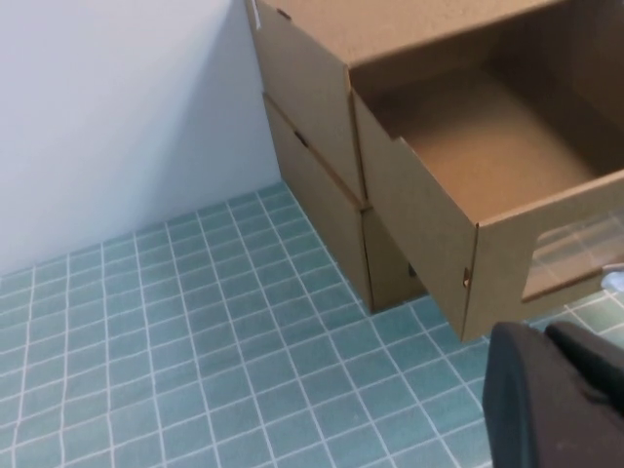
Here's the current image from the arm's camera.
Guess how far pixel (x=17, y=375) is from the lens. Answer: Looks like 66.6 cm.
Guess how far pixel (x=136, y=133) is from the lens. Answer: Looks like 79.3 cm.
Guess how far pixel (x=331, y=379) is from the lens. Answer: Looks like 59.0 cm.
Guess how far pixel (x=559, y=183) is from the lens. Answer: Looks like 55.8 cm.
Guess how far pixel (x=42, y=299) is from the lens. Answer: Looks like 77.1 cm.
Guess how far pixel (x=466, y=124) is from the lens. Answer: Looks like 63.3 cm.
